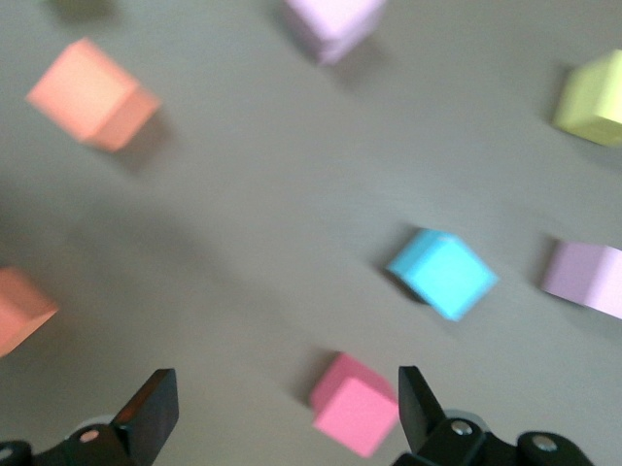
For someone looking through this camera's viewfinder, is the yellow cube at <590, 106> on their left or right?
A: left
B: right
B

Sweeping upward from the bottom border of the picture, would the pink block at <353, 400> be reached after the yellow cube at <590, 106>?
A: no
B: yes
A

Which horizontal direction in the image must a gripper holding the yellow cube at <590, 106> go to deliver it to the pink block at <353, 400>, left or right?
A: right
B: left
B

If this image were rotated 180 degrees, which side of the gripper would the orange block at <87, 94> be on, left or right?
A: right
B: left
A

